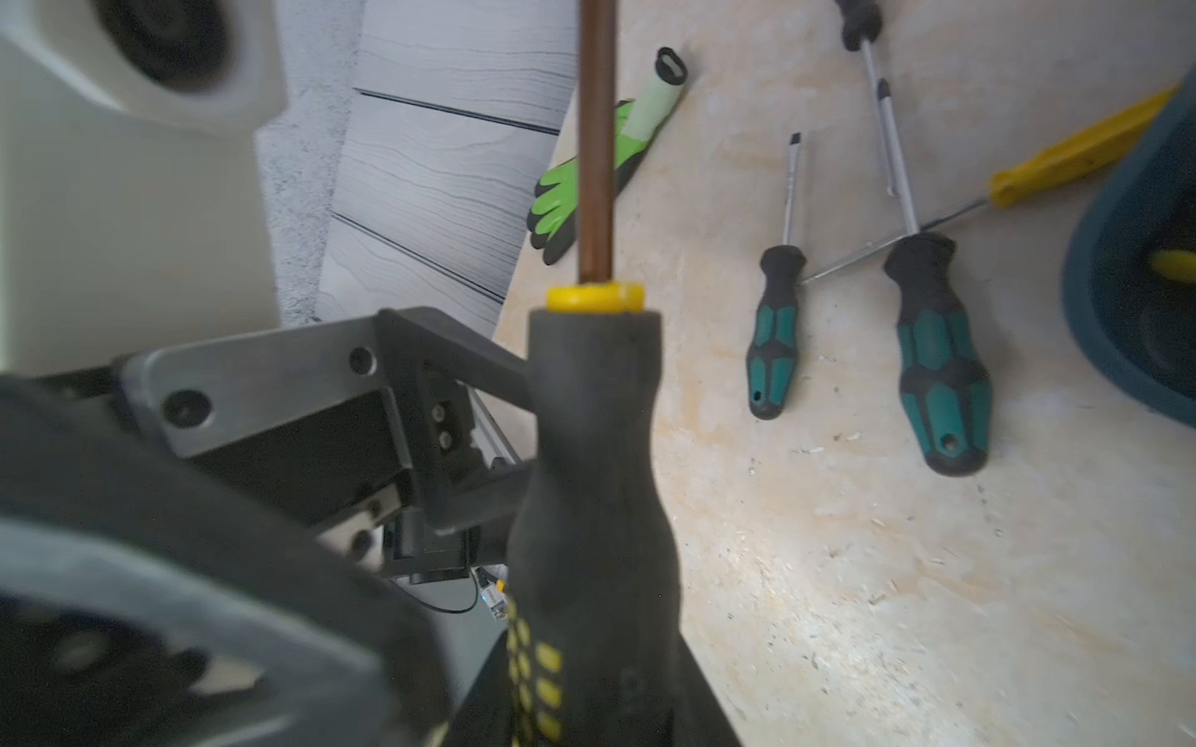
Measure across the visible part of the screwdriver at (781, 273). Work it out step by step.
Physical size ~ 18.1 cm
Edge pixels: (763, 418), (799, 133)
Size in the image = sqrt((799 - 763)**2 + (418 - 133)**2) = 287 px
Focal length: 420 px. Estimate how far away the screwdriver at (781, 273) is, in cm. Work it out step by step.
Distance from the camera = focal length * physical size / size in the image = 420 * 18.1 / 287 = 26.5 cm
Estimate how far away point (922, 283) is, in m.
0.198
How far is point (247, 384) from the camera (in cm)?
8.3
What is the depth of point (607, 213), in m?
0.061
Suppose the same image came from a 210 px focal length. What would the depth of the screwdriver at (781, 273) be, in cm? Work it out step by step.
Distance from the camera = focal length * physical size / size in the image = 210 * 18.1 / 287 = 13.2 cm
